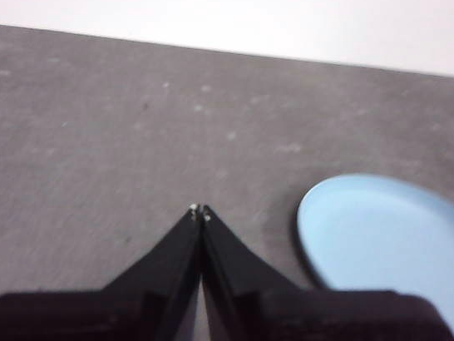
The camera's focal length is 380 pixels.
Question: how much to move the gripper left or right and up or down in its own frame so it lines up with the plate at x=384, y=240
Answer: Right 18.0 centimeters, down 14.8 centimeters.

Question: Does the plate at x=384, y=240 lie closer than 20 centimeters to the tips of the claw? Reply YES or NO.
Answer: NO.

